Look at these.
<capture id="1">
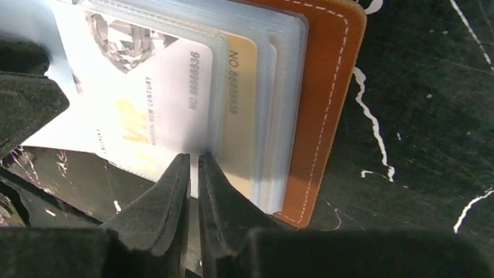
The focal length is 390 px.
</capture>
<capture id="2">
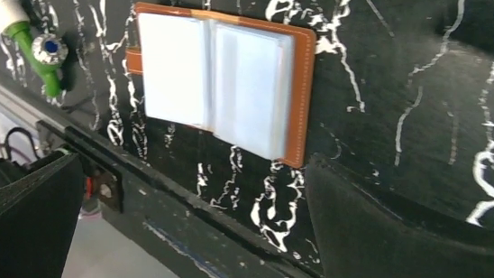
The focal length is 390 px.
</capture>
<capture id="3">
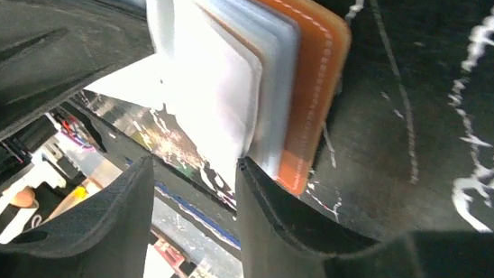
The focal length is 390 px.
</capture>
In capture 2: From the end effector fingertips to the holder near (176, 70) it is 18 cm.
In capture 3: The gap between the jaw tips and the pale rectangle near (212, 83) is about 3 cm.
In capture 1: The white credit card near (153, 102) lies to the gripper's left.
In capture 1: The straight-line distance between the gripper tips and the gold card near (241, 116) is 4 cm.
